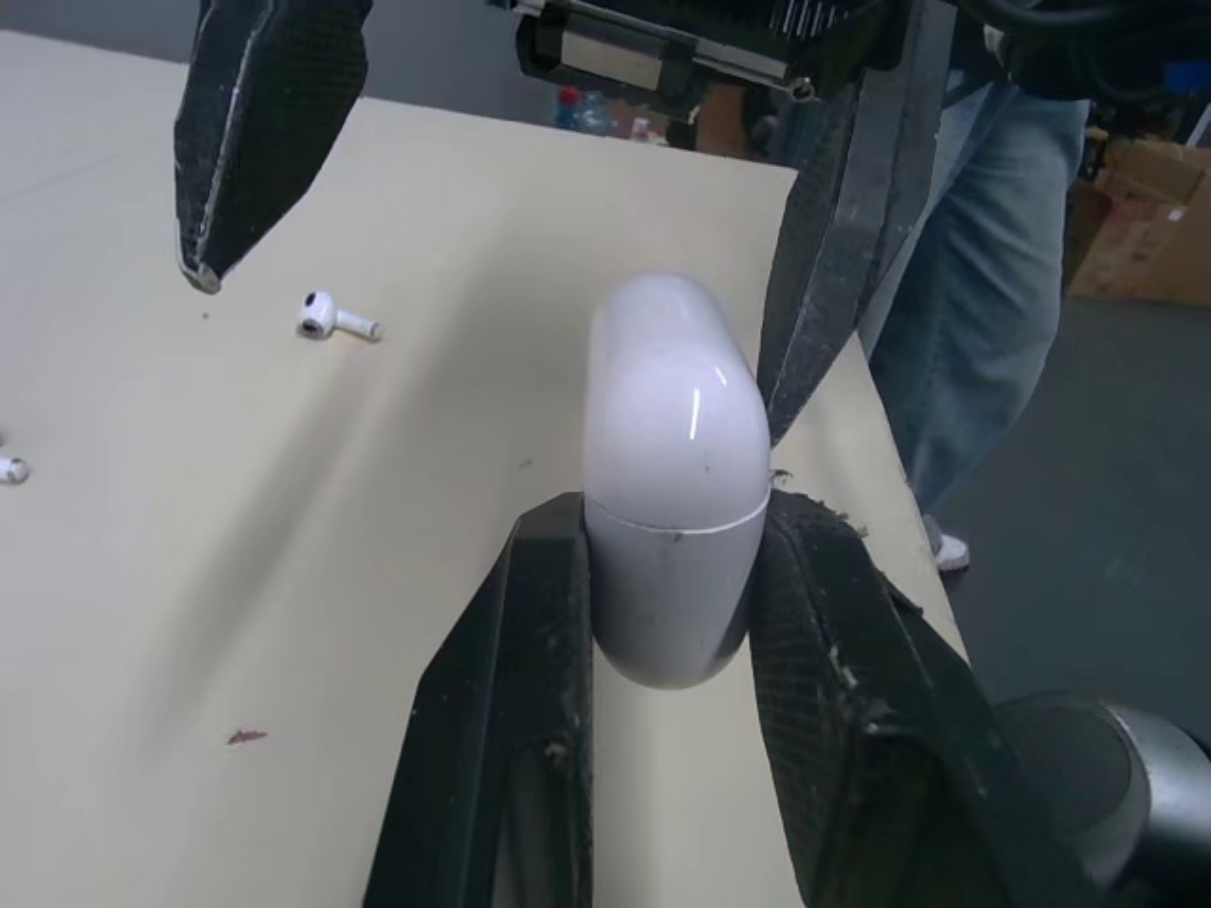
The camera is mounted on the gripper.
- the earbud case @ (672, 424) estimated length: 2 inches.
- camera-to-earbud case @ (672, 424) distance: 3 inches.
